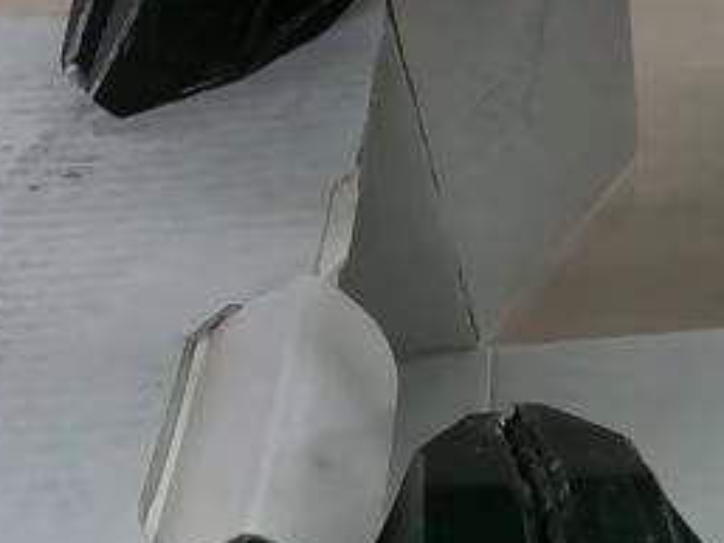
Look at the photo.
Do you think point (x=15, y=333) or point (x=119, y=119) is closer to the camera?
point (x=15, y=333)
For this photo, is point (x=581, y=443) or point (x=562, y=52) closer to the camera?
point (x=581, y=443)
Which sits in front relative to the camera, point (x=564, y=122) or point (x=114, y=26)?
point (x=114, y=26)
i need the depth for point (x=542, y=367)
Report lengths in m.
0.21 m
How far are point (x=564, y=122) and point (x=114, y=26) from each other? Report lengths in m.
0.09 m
